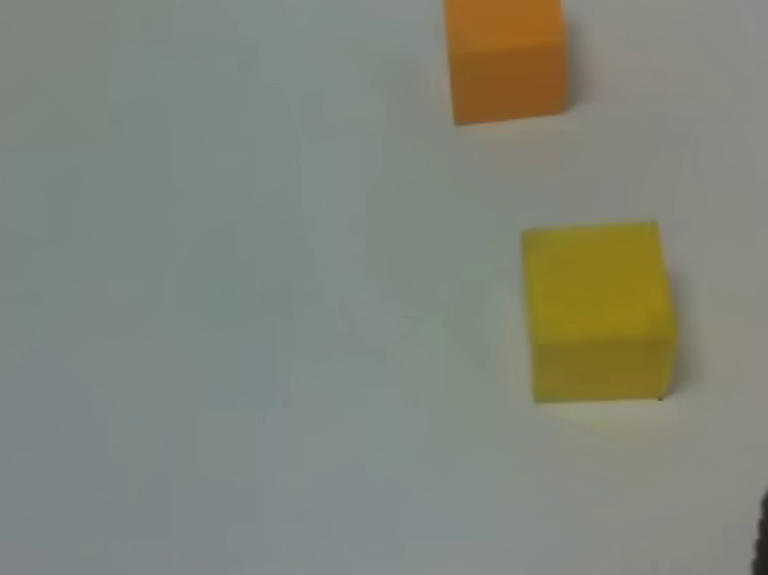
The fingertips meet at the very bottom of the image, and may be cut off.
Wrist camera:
Tell me the along-axis distance from the gripper's tips to the yellow cube @ (598,302). (Unit: cm) Number only.
Answer:
22.7
Along the line the hand is pointing, how far ahead of the fingertips does the orange block @ (505,23) lie, in cm? Number only.
Answer:
33.1
What lateral offset do the fingertips have to make up to be aligned with the yellow cube @ (598,302), in cm? Number only. Positive means right.
Answer:
10.4
